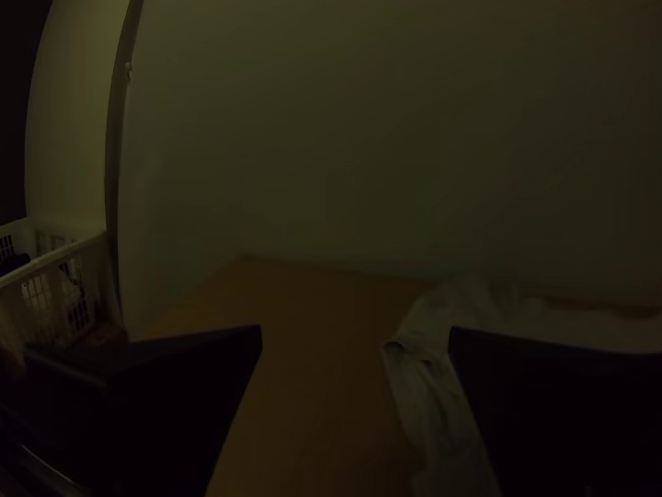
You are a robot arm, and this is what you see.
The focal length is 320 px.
What depth would a depth sensor at the camera report for the shirt at (429, 386)? Use a full sentence. Answer: In this image, the depth of the shirt at (429, 386) is roughly 26.8 cm.
What's the depth to the spot at (527, 317)? Use a full sentence. Answer: From the lens, the spot at (527, 317) is about 41.8 cm away.
I'm trying to figure out if the spot at (576, 312) or the spot at (298, 375) is closer to the camera. Which? Use a full sentence. Answer: The nearer to the camera, of the spot at (576, 312) and the spot at (298, 375), is the spot at (298, 375).
What's the camera depth reading for the spot at (533, 122)? Tell me briefly. Answer: The spot at (533, 122) sits 46.5 cm from the camera.
How far is the spot at (259, 281) from where the picture was taken? Use a full sentence. Answer: From the viewpoint of this photo, the spot at (259, 281) is 47.4 cm away.
